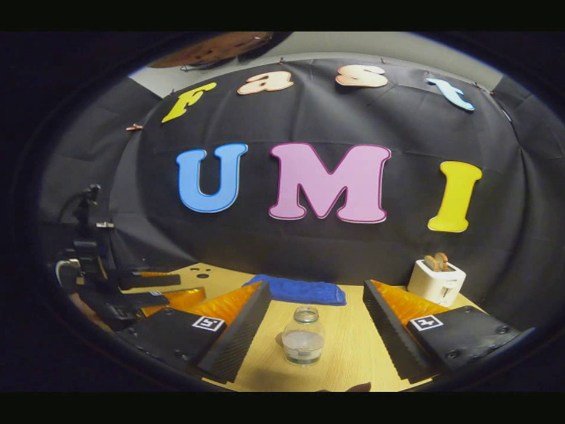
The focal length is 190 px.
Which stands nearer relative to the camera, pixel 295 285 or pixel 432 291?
pixel 432 291

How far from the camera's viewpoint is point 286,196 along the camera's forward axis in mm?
649

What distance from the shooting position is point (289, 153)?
0.624m

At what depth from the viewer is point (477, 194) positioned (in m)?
0.435

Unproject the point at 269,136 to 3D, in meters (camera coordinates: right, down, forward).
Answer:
(-0.057, -0.314, 0.641)

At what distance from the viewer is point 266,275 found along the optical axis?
0.738m

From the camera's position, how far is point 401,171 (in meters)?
0.533

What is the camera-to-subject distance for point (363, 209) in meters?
0.588

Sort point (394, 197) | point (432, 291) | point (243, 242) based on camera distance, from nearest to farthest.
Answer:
point (432, 291), point (394, 197), point (243, 242)

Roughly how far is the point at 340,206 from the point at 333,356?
1.690ft

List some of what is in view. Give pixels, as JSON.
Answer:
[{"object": "water bottle", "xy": [303, 337]}]

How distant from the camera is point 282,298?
1.952 ft

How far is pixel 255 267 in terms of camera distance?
0.738 m

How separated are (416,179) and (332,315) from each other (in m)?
0.587

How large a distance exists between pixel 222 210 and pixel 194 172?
0.210 meters

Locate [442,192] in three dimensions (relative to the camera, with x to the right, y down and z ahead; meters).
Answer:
(0.573, -0.089, 0.495)

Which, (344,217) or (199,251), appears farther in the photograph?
(199,251)

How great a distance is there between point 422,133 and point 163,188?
42.85 inches
